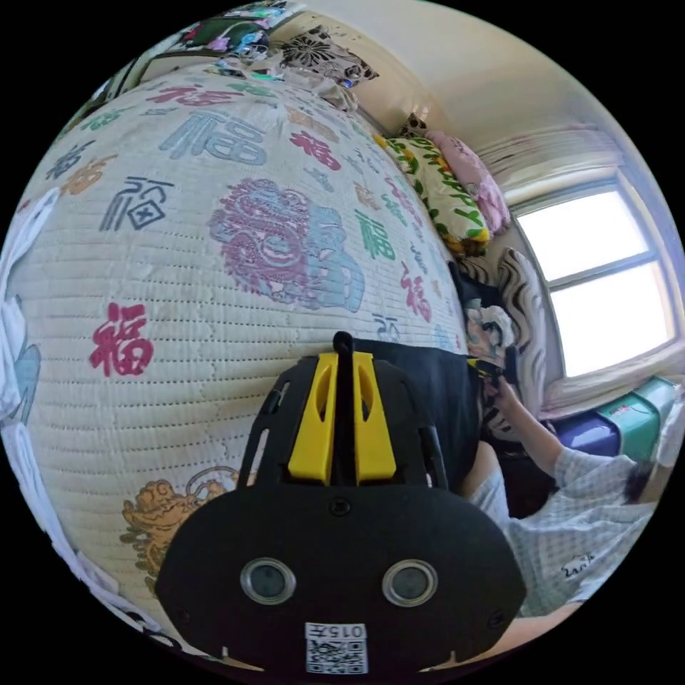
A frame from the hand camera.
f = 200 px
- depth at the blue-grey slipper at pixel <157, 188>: no blue-grey slipper in view
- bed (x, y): <178, 300>
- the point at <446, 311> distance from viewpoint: 544 millimetres
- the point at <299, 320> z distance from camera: 182 millimetres
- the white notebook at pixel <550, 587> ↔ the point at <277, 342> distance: not found
